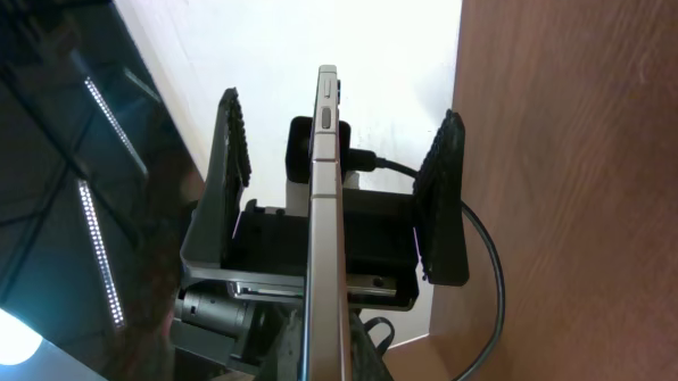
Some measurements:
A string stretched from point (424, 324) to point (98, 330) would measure 62.5 inches.
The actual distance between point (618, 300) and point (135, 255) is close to 64.2 inches.
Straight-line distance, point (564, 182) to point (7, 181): 61.7 inches.
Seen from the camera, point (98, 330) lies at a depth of 67.9 inches.
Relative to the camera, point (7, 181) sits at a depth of 47.1 inches.
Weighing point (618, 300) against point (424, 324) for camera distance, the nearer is point (618, 300).
